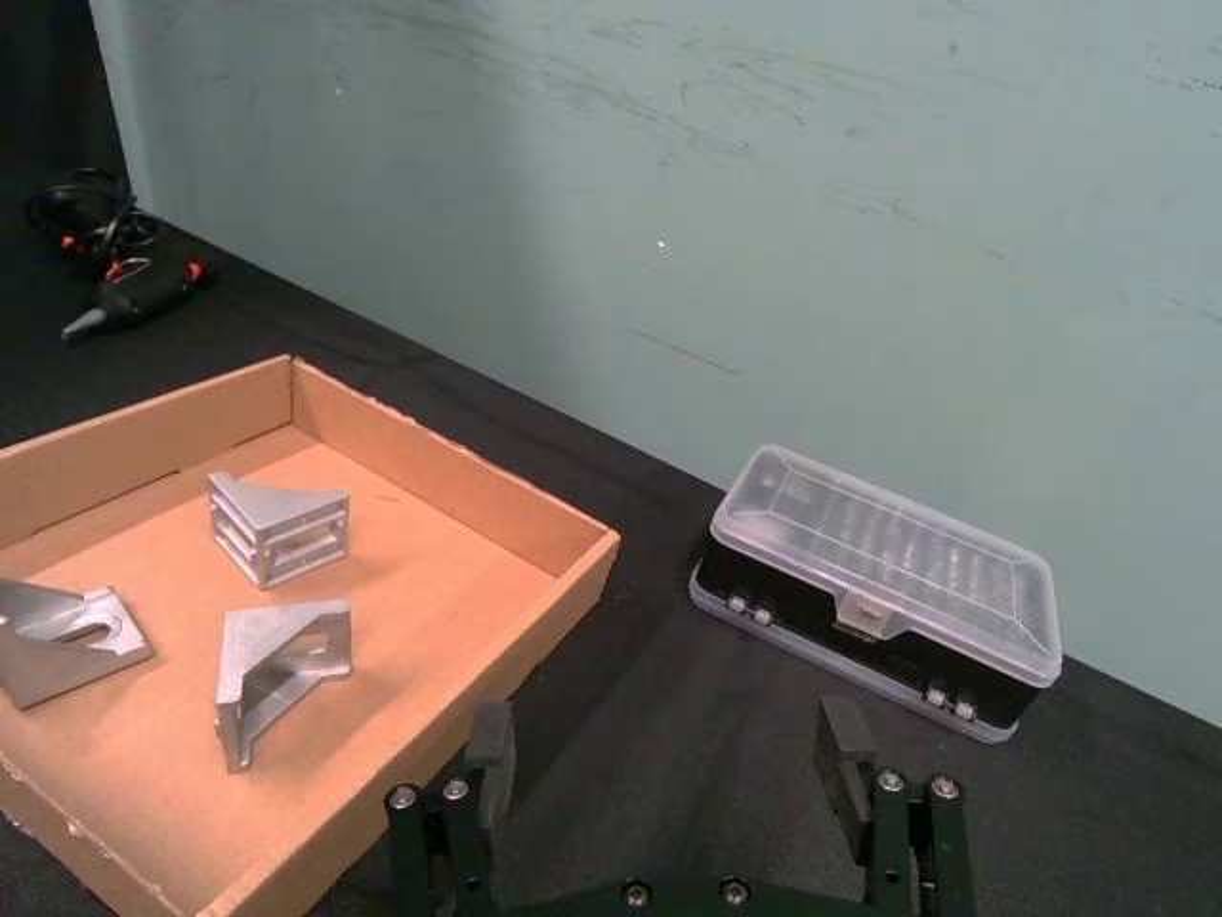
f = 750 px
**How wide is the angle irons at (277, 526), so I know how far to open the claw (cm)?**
5.6

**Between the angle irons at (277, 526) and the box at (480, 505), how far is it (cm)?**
9.4

